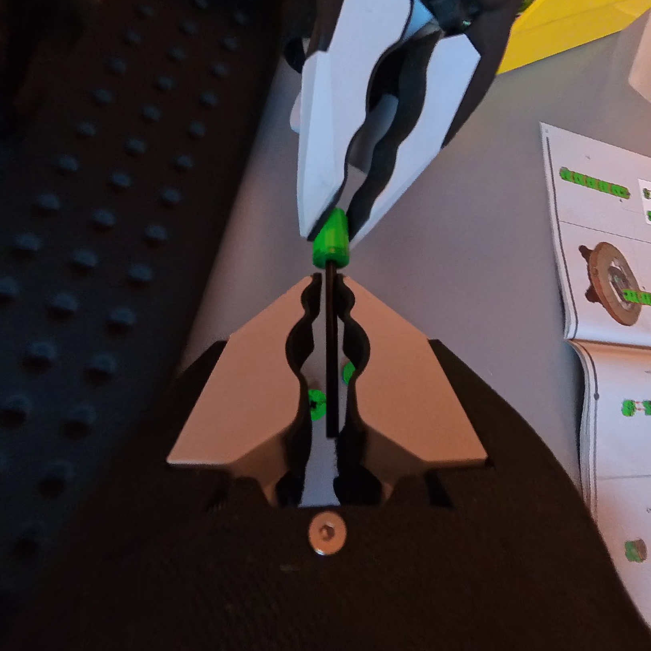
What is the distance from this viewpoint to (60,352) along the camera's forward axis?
0.141m

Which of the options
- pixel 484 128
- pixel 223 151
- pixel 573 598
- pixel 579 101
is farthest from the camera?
pixel 579 101

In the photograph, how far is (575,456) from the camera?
22.5cm

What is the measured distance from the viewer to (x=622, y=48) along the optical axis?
33.0 cm

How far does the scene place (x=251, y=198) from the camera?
19.6 cm

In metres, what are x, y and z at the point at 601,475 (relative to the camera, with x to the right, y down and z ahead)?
(0.191, 0.103, 0.224)

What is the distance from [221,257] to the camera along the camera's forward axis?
18.6 centimetres

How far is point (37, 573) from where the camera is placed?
12.8 centimetres

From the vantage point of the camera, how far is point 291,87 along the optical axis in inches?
8.49

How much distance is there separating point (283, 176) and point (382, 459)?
0.186 meters

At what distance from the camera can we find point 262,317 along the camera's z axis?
107mm

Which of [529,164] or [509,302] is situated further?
[529,164]

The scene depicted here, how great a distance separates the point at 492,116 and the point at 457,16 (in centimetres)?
17.4

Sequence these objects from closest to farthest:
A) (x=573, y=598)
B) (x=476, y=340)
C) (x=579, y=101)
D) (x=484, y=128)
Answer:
(x=573, y=598) → (x=476, y=340) → (x=484, y=128) → (x=579, y=101)

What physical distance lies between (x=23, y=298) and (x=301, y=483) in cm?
15.4

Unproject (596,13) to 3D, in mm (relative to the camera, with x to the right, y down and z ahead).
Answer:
(226, -260, 249)

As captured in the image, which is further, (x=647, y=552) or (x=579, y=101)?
(x=579, y=101)

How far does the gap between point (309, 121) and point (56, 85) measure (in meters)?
0.141

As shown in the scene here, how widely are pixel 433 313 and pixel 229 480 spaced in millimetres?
181

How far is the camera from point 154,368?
0.151 meters

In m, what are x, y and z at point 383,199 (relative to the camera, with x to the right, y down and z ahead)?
(0.025, -0.055, 0.137)

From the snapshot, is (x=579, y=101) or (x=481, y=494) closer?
(x=481, y=494)

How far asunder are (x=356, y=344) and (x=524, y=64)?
344 mm
